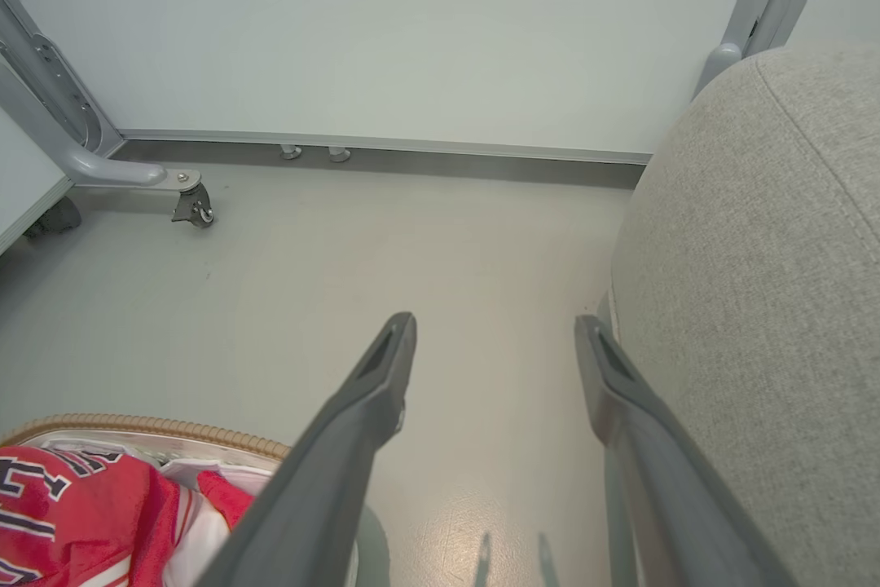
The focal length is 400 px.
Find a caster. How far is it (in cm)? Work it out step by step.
Position in the image: (191, 210)
Opposite edges: (191, 223), (201, 184)
Span in the image = sqrt((201 - 191)**2 + (223 - 184)**2) = 40 px
Real span ~ 6.5 cm
Depth = focal length * real span / span in the image = 400 * 6.5 / 40 = 65.0 cm
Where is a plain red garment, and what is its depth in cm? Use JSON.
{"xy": [79, 520], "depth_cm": 23.7}
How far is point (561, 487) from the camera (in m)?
0.415
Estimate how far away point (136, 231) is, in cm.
66.9
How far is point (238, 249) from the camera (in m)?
0.637
